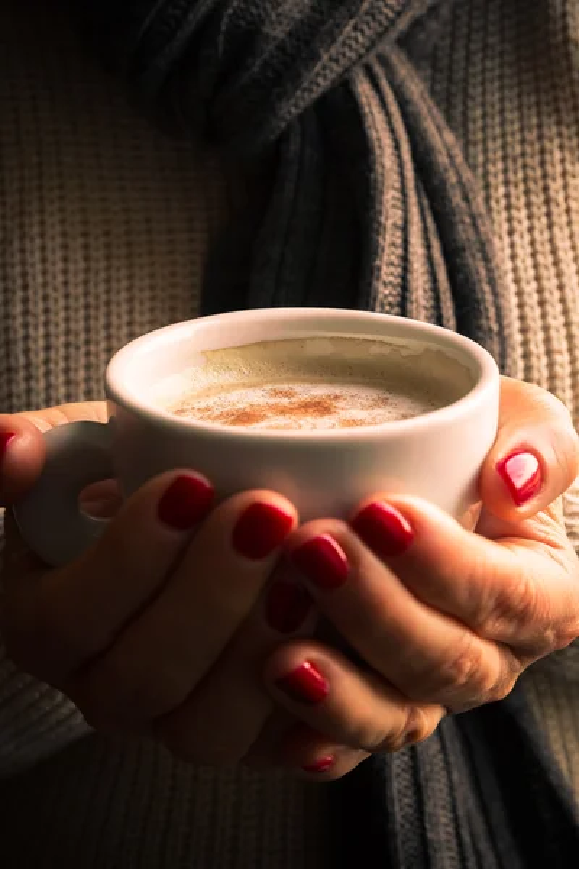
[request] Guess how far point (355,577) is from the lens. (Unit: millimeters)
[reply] Approximately 343 mm.
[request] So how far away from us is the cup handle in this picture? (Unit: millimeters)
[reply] Approximately 370 mm.
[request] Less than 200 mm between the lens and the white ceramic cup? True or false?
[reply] False.
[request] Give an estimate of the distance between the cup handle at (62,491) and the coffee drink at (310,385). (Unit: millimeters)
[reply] Approximately 81 mm.
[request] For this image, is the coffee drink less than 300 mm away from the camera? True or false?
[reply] False.
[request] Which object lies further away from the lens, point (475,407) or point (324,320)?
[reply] Point (324,320).
